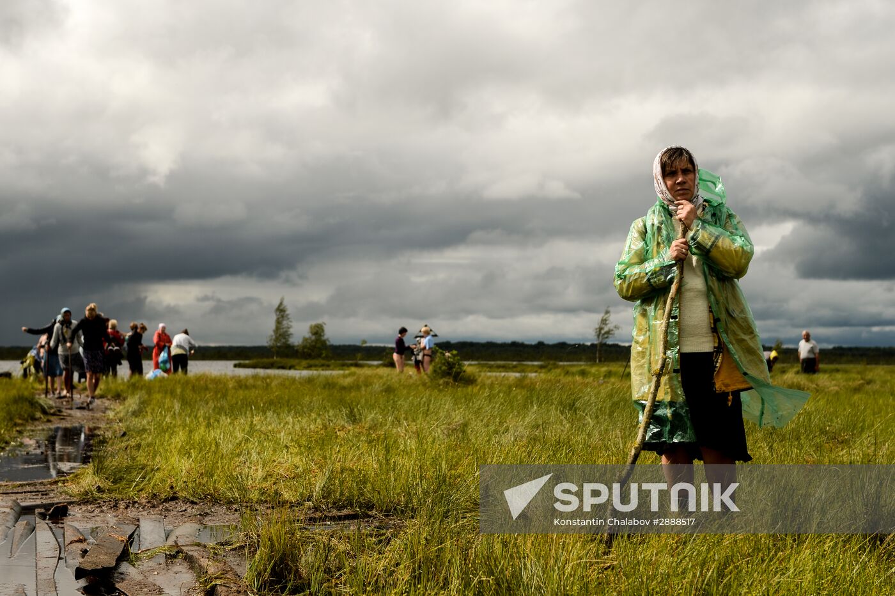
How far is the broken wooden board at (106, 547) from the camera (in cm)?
385.0
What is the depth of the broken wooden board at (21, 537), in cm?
454.5
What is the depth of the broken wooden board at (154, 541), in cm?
441.4
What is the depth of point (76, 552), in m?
4.203
